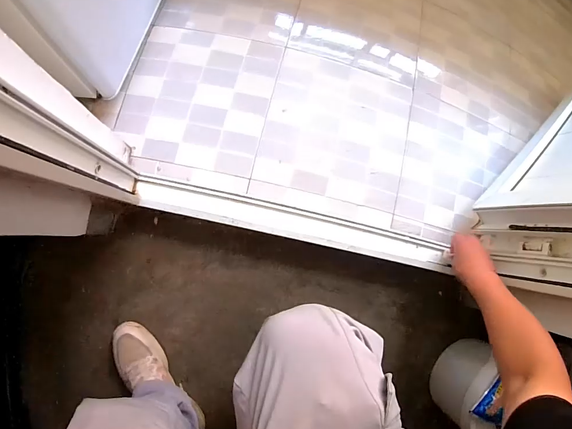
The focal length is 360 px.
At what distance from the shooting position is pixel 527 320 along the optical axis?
369 millimetres

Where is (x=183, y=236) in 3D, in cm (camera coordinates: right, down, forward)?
(-19.0, 3.8, 64.4)

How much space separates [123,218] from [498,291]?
25.88 inches

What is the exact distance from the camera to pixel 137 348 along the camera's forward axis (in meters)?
0.58

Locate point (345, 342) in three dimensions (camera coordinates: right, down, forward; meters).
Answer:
(0.067, 0.145, 0.384)

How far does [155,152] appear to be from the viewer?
657 millimetres

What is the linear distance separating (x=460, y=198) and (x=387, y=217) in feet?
0.64

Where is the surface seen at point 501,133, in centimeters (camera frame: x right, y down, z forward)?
(54.0, -22.1, 77.7)

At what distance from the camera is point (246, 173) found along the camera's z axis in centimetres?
68.1

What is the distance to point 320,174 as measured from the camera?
0.70m

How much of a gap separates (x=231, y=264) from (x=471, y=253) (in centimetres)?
44.2

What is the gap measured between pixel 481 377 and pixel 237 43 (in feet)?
2.70

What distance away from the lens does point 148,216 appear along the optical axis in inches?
25.09

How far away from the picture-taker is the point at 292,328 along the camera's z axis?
0.39m

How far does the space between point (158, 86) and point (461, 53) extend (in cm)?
72.9

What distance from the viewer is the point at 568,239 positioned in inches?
18.05

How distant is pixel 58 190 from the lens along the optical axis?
39.0 cm
